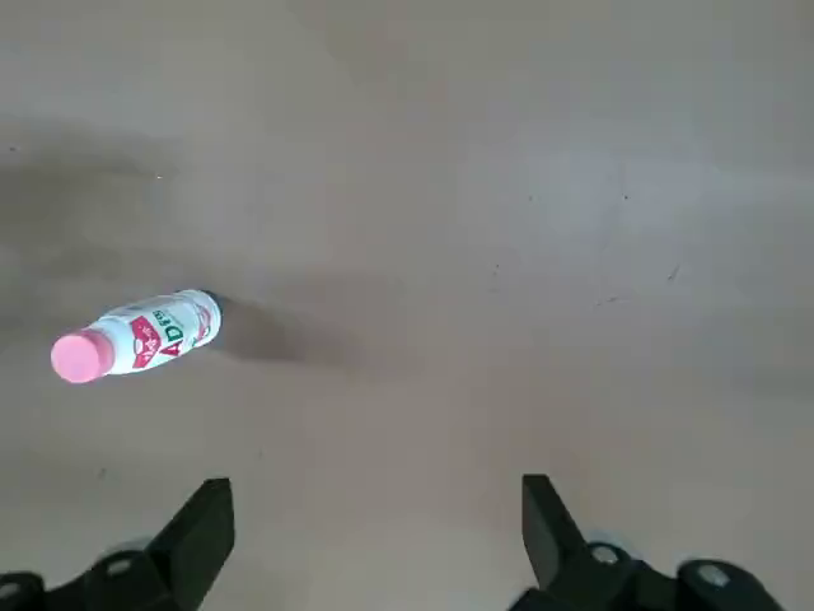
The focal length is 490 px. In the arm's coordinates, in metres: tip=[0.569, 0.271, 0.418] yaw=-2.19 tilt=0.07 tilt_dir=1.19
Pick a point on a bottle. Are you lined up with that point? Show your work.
Bottle: pixel (137, 336)
Spot straight below the gripper: (427, 308)
Error right in the picture ≈ -0.244 m
Error up in the picture ≈ -0.003 m
Picture right, in the arm's axes = (cos(yaw), sin(yaw)) = (cos(-2.19), sin(-2.19)) = (-0.580, -0.814)
Picture up, in the arm's axes = (-sin(yaw), cos(yaw)) = (0.814, -0.580)
Move = error right × picture right + error up × picture up = -0.244 × (-0.580, -0.814) + (-0.003) × (0.814, -0.580) = (0.139, 0.200) m
Goal = tip + move = (0.569, 0.271) + (0.139, 0.200) = (0.708, 0.471) m
Length of the move = √(0.139² + 0.200²) = 0.244 m
Lined up (within 0.02 m)? 0.244 ≥ 0.02, so no
